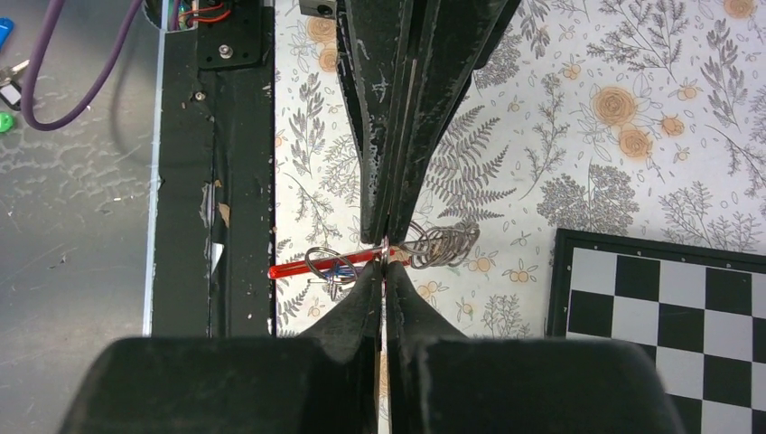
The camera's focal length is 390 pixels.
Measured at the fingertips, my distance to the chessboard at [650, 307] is 28.3 centimeters.
